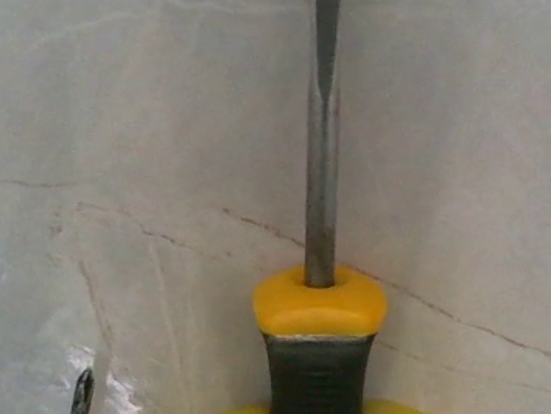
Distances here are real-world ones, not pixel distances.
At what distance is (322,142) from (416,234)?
0.02 m

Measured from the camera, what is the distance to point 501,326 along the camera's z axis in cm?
8.8

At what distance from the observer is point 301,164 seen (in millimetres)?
80

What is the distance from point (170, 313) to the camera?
0.09m

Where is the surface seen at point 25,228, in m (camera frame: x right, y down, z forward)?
(-0.033, 0.003, 0.084)

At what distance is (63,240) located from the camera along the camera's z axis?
84 mm

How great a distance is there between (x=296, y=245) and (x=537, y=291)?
36 millimetres

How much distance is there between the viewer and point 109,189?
82 mm

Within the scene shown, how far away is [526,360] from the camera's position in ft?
0.29

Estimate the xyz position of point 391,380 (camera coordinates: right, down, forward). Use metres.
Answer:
(0.018, 0.026, 0.091)

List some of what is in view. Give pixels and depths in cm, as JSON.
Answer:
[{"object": "screwdriver", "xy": [318, 304], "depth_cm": 7.8}]

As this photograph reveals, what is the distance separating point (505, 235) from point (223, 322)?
42 mm

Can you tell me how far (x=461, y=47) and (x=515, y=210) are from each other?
24 mm

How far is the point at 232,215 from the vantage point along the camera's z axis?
8.3 centimetres

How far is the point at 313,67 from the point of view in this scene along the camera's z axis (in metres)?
0.08
